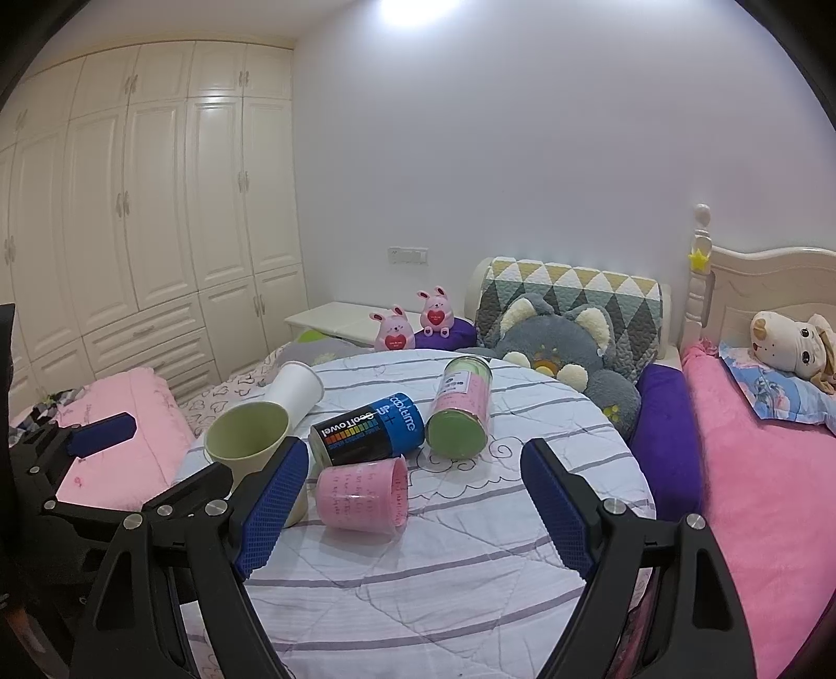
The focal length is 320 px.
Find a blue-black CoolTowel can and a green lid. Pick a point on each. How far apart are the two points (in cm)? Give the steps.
Blue-black CoolTowel can: pixel (387, 428), depth ≈ 31.1 cm
Green lid: pixel (457, 434), depth ≈ 31.6 cm
Gap in the image plane ≈ 7.0 cm
Depth gap = 31.6 - 31.1 = 0.5 cm
Distance = √(gap in the image plane² + depth gap²) = √(7.0² + 0.5²) = 7.0 cm
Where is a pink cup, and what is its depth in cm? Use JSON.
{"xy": [364, 496], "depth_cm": 23.0}
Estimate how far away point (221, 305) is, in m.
1.672
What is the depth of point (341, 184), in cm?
160.8
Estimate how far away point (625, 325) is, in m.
0.840
